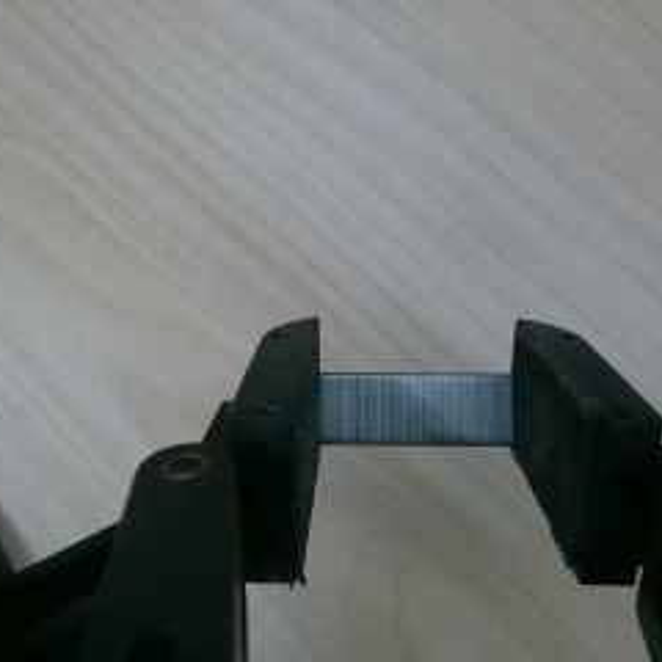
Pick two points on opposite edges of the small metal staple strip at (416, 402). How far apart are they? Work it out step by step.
Actual span ≈ 1.1 cm
Edges: (416, 376), (416, 445)
Span in the image = 445 - 376 = 69 px
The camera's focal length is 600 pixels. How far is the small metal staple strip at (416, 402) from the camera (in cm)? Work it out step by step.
Distance from the camera = focal length * actual span / span in the image = 600 * 1.1 / 69 = 9.6 cm
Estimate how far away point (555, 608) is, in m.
0.150
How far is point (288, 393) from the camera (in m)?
0.075
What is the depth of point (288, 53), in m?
0.174
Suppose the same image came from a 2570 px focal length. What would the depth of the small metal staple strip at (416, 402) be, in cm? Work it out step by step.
Distance from the camera = focal length * actual span / span in the image = 2570 * 1.1 / 69 = 41.0 cm
